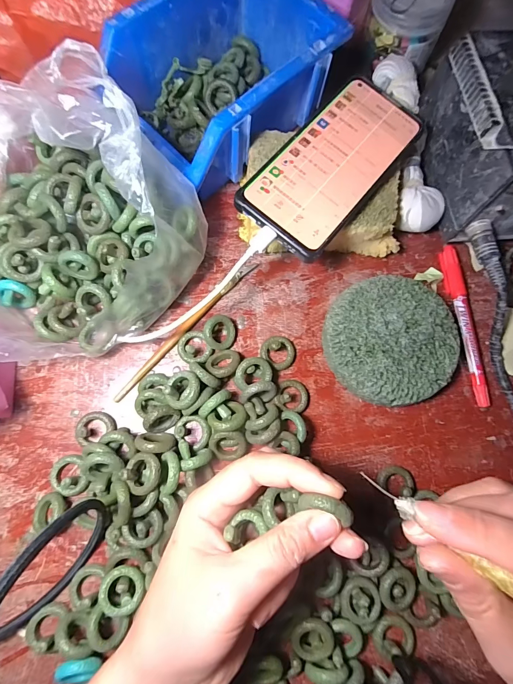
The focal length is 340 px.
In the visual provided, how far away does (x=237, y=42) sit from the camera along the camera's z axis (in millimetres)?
314

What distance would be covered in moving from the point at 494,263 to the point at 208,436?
257 millimetres

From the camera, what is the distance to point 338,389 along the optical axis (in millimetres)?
274

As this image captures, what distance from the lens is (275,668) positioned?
20.9cm

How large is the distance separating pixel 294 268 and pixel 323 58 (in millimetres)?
156

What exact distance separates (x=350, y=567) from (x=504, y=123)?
0.329 m

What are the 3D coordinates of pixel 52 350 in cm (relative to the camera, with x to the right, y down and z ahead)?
(-14.0, 0.6, 23.1)

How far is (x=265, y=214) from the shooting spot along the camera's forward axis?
24.1 centimetres

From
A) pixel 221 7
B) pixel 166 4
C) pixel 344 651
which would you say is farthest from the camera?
pixel 221 7

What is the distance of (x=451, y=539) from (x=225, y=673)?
0.133 metres

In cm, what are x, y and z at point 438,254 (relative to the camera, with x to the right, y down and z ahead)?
(16.5, -8.0, 30.5)

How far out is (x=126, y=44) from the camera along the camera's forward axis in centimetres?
25.4

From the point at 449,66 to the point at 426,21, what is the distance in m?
0.062

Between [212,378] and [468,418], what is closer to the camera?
[212,378]

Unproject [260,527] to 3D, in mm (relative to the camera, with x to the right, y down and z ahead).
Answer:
(2, 99, 179)

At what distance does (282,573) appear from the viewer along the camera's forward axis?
0.156 meters

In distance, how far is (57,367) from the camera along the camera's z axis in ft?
0.866

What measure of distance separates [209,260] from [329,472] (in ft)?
0.653

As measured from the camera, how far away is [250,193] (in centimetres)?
24.3

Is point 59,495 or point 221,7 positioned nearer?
point 59,495

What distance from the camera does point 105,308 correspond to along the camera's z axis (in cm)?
25.3

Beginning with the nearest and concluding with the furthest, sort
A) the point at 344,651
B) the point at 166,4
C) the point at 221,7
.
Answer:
the point at 344,651 < the point at 166,4 < the point at 221,7
